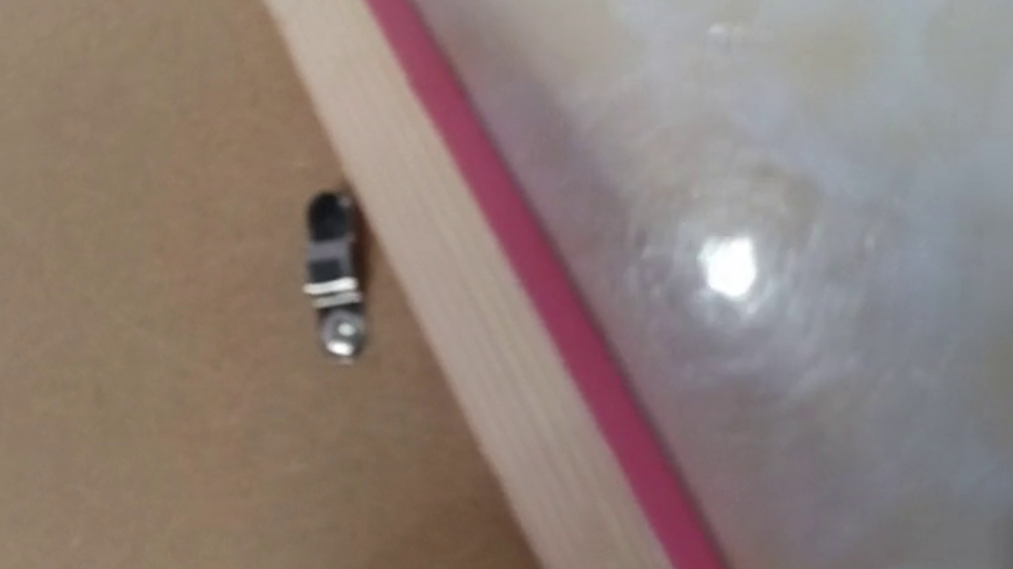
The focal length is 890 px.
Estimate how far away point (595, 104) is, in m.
0.123
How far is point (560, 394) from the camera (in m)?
0.112
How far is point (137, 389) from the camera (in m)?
0.160
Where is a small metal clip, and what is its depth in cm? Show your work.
Pixel: (333, 288)
Opposite edges: (327, 193), (339, 358)
Size in pixels = √((339 - 327)² + (358 - 193)²) = 165 px
Physical size ≈ 2.6 cm
Depth = focal length · physical size / size in pixels = 890 · 2.6 / 165 = 14.0 cm
